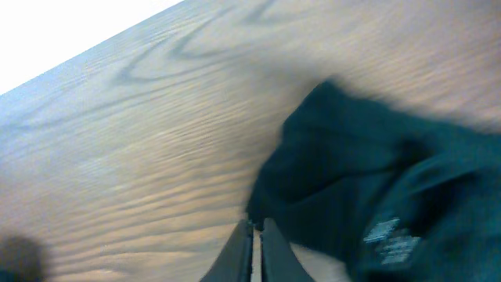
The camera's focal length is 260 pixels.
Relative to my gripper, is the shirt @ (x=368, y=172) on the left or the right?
right
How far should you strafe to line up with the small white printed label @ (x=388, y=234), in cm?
right 10.2 centimetres
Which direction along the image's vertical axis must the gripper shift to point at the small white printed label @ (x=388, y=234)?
down
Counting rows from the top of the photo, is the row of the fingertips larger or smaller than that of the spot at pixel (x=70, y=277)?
smaller
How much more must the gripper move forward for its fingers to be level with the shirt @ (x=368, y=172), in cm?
10.3 centimetres
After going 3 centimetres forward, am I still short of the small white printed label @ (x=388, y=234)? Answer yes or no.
yes
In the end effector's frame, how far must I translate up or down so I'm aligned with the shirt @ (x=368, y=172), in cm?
down 4.1 centimetres
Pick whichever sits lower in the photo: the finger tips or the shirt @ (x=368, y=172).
the finger tips
